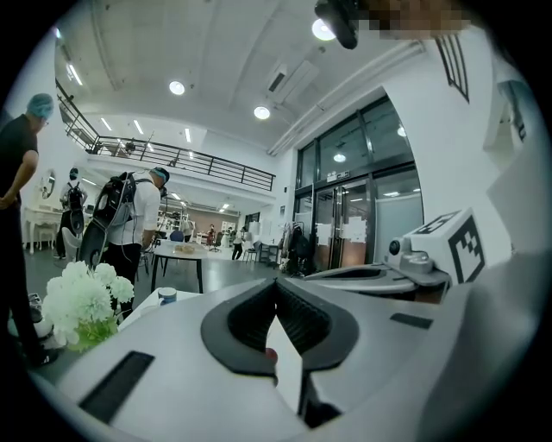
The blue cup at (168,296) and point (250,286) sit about 0.53 meters from each other.
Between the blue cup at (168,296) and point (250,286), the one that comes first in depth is point (250,286).
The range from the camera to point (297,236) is 3.29 meters.
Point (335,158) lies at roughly 3.09 meters from the camera.
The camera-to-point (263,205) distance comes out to 5.17 meters.
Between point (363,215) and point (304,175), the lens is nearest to point (363,215).
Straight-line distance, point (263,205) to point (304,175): 2.00 meters.
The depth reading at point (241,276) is 2.77 meters.
